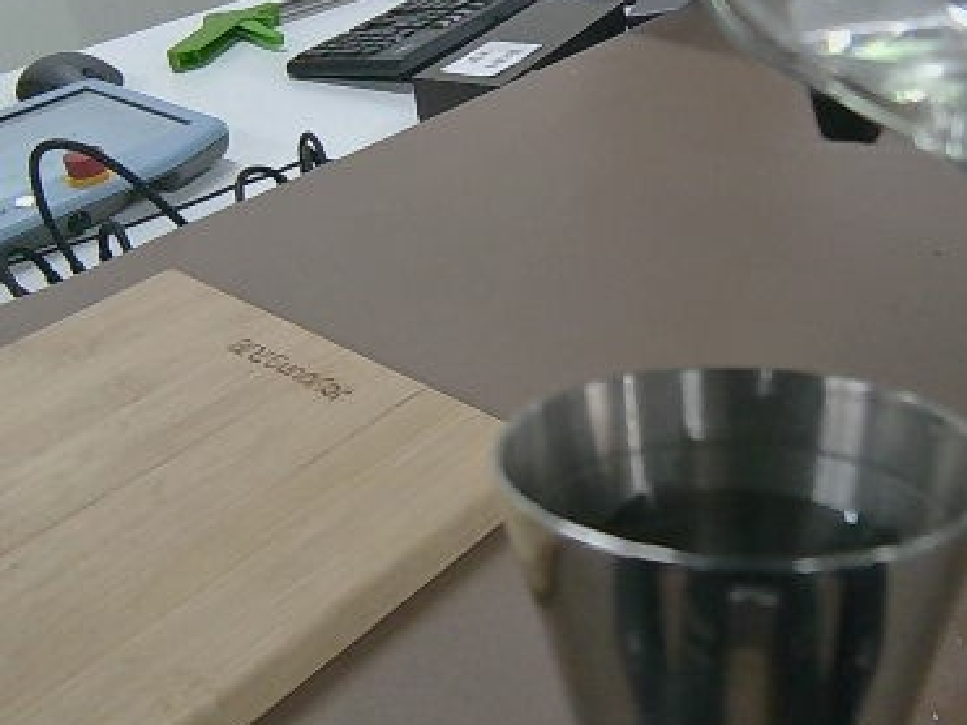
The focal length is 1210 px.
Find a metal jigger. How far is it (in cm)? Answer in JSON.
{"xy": [686, 475], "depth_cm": 12.8}
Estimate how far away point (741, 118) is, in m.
0.737
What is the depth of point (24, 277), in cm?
77.1
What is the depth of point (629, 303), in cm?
54.4
